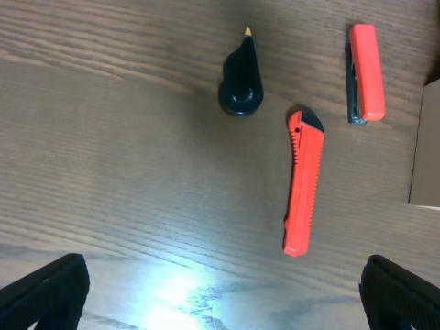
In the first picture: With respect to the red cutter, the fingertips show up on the left side of the frame.
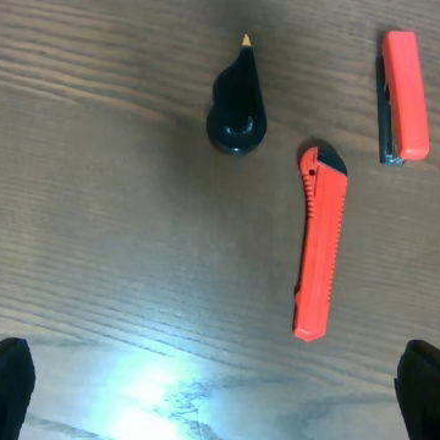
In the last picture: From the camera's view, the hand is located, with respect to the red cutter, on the left.
